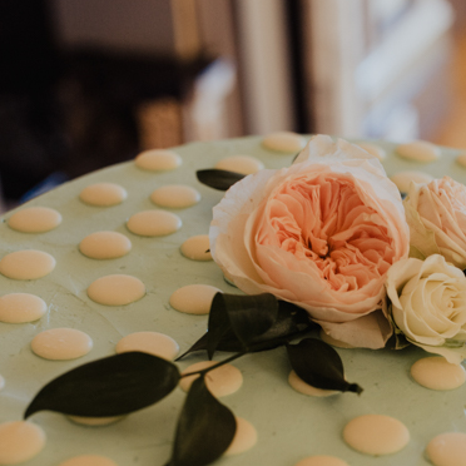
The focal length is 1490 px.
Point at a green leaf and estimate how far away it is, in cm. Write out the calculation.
Position in the image: (108, 386)
Endpoints: (26, 405), (179, 371)
Size in the image = sqrt((179 - 26)^2 + (405 - 371)^2) = 157 px
Actual size ≈ 5.3 cm
Depth = focal length * actual size / size in the image = 1490 * 5.3 / 157 = 50.3 cm
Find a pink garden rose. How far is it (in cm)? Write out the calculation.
Position in the image: (318, 238)
Endpoints: (247, 177), (388, 325)
Size in the image = sqrt((388 - 247)^2 + (325 - 177)^2) = 204 px
Actual size ≈ 7.1 cm
Depth = focal length * actual size / size in the image = 1490 * 7.1 / 204 = 51.9 cm
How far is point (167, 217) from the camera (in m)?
0.62
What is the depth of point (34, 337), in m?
0.54
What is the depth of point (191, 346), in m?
0.54
